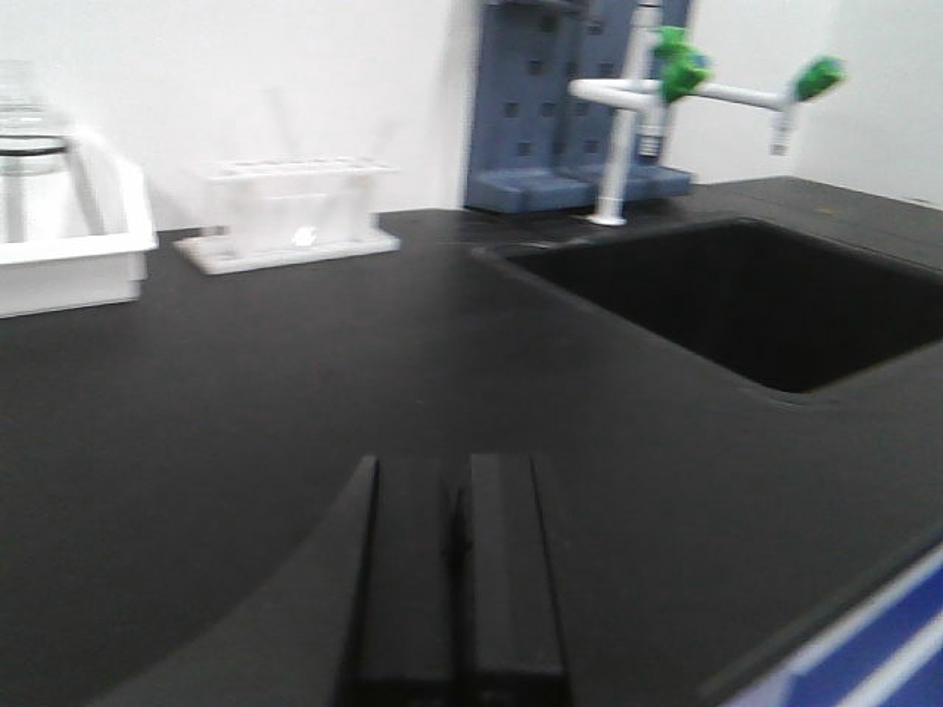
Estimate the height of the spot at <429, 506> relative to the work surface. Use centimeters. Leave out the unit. 19.0
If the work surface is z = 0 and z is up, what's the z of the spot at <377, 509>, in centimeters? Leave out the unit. 19.0
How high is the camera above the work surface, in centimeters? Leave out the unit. 25.6
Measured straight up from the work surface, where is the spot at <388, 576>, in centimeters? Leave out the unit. 19.0
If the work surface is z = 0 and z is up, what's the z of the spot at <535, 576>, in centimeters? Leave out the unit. 19.3
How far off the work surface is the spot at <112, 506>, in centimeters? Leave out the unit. 0.0
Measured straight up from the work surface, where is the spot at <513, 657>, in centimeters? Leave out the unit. 19.3
